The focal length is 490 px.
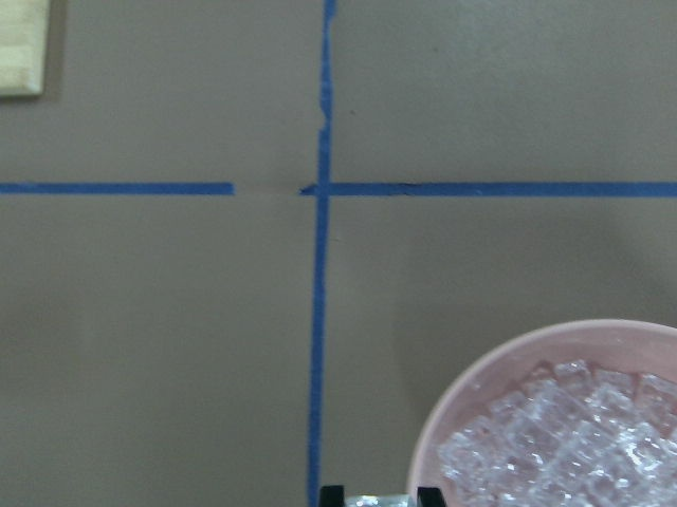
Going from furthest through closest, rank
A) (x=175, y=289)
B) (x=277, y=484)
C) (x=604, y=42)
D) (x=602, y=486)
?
(x=175, y=289) → (x=277, y=484) → (x=604, y=42) → (x=602, y=486)

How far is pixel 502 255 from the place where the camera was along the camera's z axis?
34.1 cm

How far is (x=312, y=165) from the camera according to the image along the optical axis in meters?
0.373

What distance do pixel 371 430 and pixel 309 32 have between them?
0.998 ft

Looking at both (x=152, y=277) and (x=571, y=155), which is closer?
(x=571, y=155)

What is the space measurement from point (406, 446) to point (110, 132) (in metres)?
0.345

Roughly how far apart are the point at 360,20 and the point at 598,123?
0.186m

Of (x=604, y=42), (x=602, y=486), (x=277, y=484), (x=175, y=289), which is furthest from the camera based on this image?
(x=175, y=289)

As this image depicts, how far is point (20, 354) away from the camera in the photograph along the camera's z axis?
41.9 cm

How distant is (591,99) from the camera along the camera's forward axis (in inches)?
13.12

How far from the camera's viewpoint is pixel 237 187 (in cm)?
38.5

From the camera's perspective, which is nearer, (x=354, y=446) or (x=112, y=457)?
(x=354, y=446)

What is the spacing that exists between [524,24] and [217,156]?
0.810 ft

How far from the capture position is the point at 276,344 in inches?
14.63

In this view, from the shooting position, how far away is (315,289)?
1.205ft

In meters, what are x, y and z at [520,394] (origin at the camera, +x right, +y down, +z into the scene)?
(0.114, 0.090, 0.307)

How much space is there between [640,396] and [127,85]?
438 mm

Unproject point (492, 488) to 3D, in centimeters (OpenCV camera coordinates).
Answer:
(9.1, 14.1, 29.1)

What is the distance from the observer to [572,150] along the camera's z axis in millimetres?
334

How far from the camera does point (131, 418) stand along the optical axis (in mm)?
393

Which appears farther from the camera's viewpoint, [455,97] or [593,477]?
[455,97]

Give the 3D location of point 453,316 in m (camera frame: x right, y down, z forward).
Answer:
(0.080, 0.046, 0.346)

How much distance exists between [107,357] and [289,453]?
0.170 m
